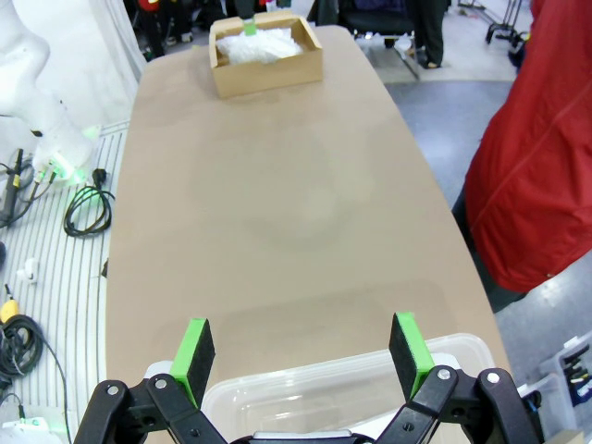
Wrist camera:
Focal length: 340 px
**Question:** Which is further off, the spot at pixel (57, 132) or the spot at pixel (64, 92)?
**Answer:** spot at pixel (64, 92)

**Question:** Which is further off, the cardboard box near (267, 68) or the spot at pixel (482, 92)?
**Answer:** spot at pixel (482, 92)

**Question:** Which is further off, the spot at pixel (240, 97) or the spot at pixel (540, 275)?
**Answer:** spot at pixel (240, 97)

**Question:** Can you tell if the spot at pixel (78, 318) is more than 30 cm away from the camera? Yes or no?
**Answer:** yes

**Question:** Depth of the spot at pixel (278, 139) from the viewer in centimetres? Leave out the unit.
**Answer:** 63.9

